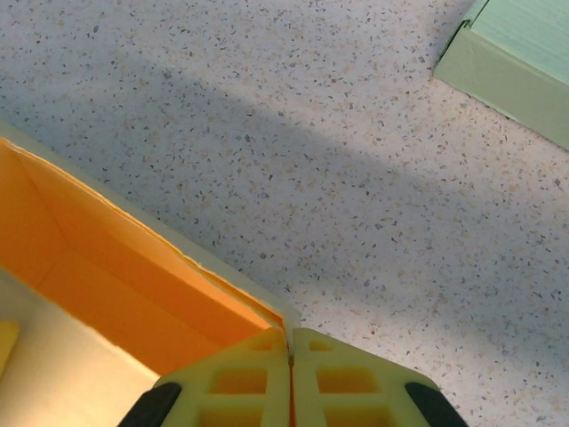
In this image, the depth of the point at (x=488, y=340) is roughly one hundred ninety-four millimetres.
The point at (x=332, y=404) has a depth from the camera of fifty-eight millimetres.
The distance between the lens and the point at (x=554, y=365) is one hundred ninety millimetres.
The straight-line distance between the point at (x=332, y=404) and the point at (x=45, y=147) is two hundred forty-nine millimetres.
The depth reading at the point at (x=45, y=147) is two hundred twenty-seven millimetres.
